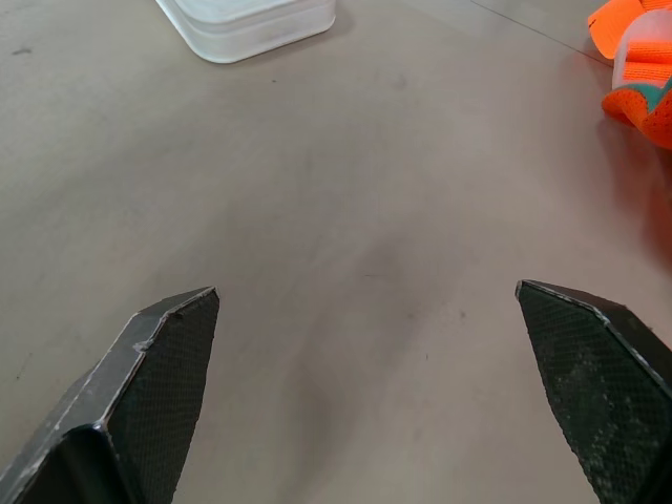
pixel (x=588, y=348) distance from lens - 7.5 centimeters
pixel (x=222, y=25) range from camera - 19.3 centimeters
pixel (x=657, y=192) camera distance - 19.9 centimeters
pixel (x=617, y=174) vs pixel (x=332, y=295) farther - Pixel (x=617, y=174)
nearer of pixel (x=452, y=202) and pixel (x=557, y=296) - Pixel (x=557, y=296)
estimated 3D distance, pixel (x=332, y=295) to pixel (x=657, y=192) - 17.0 centimeters
